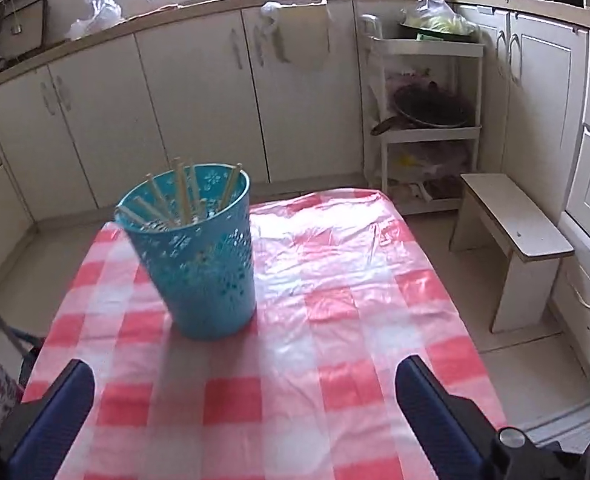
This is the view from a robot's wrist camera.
I'm trying to figure out how much farther back the small white stool at (x=518, y=242) is than the chopsticks at (x=180, y=193). Any idea in centimetres? Digits only.
Answer:
37.1
The holder at (x=200, y=257) or point (x=23, y=472): which one is nearer the camera?
Answer:
point (x=23, y=472)
Depth estimate for point (x=207, y=111), please. (Unit: centimetres) Digits only.
Answer:
125.1
Distance of point (x=198, y=43) from camera < 200 cm?
Answer:
yes
